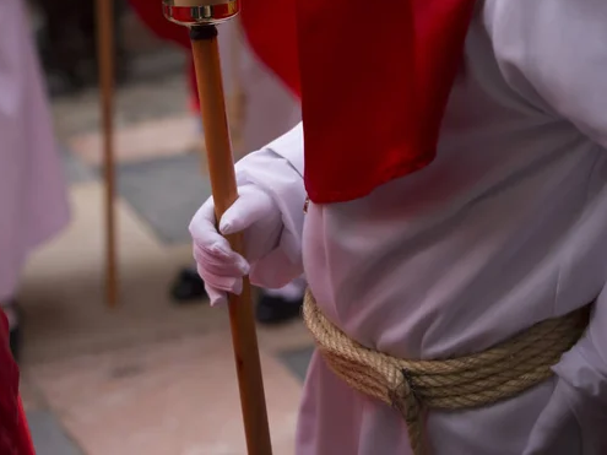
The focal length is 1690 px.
Need the brass ring on staff's length. Answer in meters. Answer in JSON. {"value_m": 0.07}
